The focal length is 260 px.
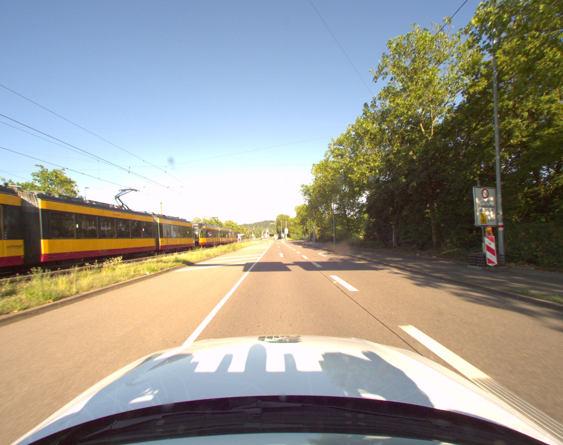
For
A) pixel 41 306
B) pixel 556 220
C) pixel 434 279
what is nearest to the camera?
pixel 41 306

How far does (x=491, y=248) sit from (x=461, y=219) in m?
3.11

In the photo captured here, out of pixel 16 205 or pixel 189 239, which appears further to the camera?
pixel 189 239

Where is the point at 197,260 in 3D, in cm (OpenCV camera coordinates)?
(-508, 231, 1575)

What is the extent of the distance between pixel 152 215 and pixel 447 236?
74.4 ft

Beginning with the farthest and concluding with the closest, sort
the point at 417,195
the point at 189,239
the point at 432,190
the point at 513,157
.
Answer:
the point at 189,239 → the point at 417,195 → the point at 432,190 → the point at 513,157

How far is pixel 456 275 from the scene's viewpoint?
9.20 meters

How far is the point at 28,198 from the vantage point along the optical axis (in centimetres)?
1129

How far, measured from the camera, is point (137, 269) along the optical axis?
33.4 feet

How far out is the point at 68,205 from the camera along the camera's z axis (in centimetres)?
1352

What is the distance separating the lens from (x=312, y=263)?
1554 centimetres

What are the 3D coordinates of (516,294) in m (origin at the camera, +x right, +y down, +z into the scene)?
(5.66, 1.72, 6.42)

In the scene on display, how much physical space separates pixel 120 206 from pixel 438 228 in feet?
70.6

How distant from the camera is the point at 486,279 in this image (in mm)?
8276

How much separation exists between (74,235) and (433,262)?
61.4 ft

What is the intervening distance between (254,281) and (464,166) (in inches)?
482

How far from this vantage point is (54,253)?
12.4m

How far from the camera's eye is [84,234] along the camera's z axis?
1462 cm

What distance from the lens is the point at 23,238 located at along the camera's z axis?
35.4ft

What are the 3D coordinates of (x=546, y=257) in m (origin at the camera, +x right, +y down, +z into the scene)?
(9.59, 1.30, 9.75)

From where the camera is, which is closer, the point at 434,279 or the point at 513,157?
the point at 434,279

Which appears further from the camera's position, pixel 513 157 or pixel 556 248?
pixel 513 157

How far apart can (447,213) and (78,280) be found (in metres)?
17.0
